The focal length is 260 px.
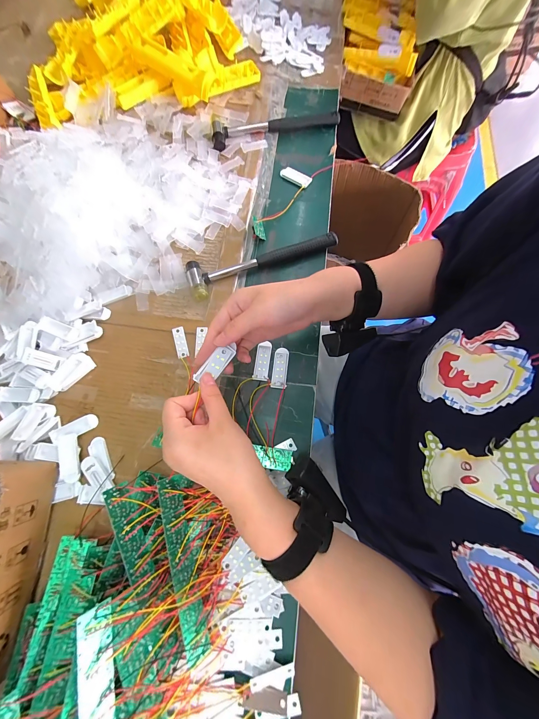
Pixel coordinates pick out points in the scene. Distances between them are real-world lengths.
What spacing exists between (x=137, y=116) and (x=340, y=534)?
75.9 cm

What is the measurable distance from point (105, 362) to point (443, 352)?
1.359ft

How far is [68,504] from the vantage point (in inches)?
12.67

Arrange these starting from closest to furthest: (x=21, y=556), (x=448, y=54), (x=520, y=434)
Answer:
1. (x=520, y=434)
2. (x=21, y=556)
3. (x=448, y=54)

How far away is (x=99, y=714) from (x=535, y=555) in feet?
1.160

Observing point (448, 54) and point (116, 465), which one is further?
point (448, 54)

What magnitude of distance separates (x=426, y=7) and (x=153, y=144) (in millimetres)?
527

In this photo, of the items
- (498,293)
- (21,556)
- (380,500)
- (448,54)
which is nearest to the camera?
(498,293)

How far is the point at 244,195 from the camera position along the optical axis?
0.444 metres

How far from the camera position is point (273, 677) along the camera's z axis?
271 mm

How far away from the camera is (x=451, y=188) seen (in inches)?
34.42

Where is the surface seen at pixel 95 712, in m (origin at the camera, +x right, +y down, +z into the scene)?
(-0.145, 0.294, 0.215)

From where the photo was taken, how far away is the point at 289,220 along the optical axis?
1.434ft

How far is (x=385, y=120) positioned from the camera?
0.685m

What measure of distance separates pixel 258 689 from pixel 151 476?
0.240 metres

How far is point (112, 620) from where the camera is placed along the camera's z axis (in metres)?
0.230

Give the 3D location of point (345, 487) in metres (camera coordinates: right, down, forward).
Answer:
(0.123, 0.207, 0.419)

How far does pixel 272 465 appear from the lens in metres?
0.314

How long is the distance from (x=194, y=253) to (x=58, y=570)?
44.2cm

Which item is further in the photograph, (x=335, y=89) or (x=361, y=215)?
(x=361, y=215)

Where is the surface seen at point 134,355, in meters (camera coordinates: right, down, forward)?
(-0.195, -0.006, 0.376)

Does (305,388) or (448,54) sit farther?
(448,54)

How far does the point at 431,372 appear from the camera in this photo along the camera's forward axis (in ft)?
0.753
